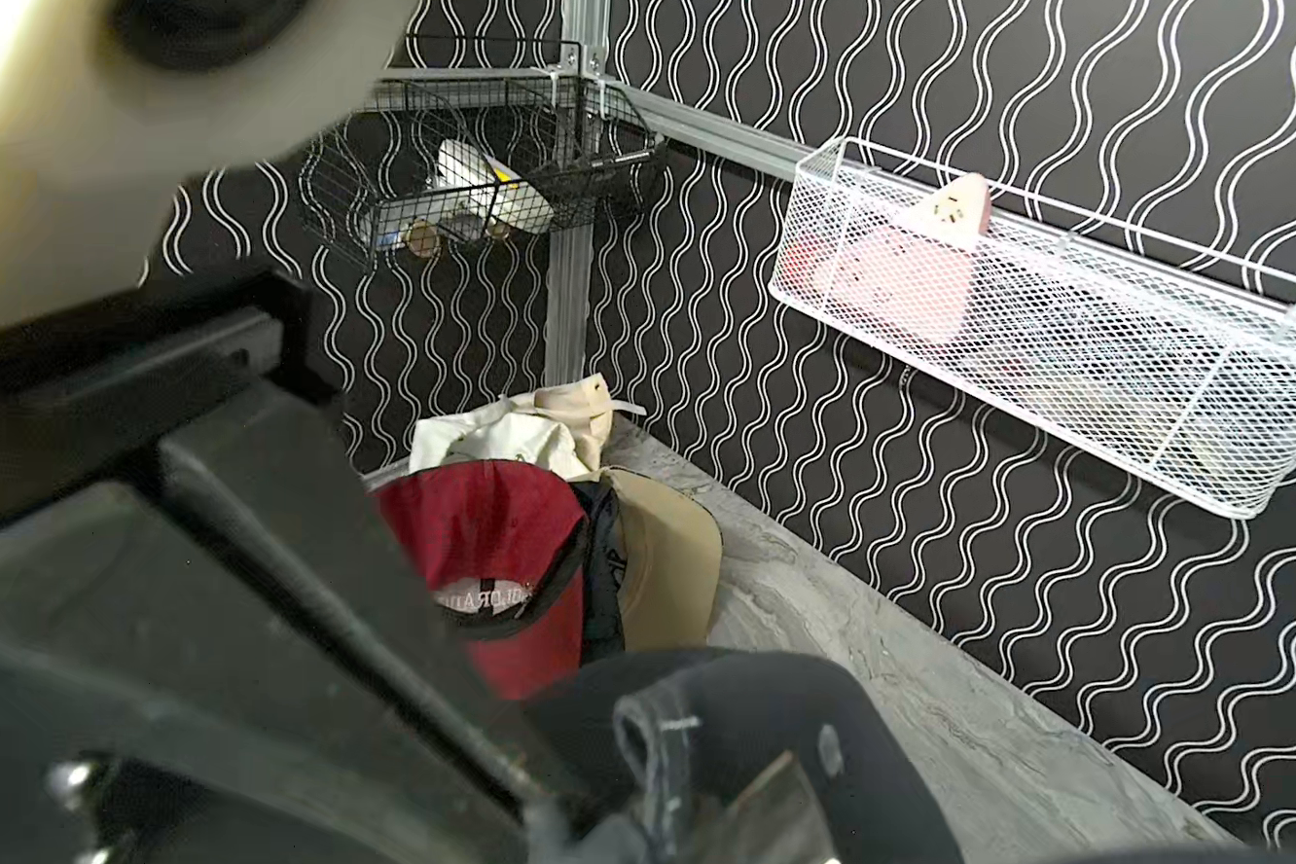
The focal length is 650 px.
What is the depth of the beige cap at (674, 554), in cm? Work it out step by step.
Real size: about 9.9 cm
Opposite edges: (626, 559), (721, 551)
Size in pixels = sqrt((721 - 626)^2 + (559 - 551)^2) = 95 px
Depth = focal length * real size / size in pixels = 650 * 9.9 / 95 = 67.7 cm
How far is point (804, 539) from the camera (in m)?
0.853
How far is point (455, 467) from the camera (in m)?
0.596
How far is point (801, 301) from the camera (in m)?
0.586
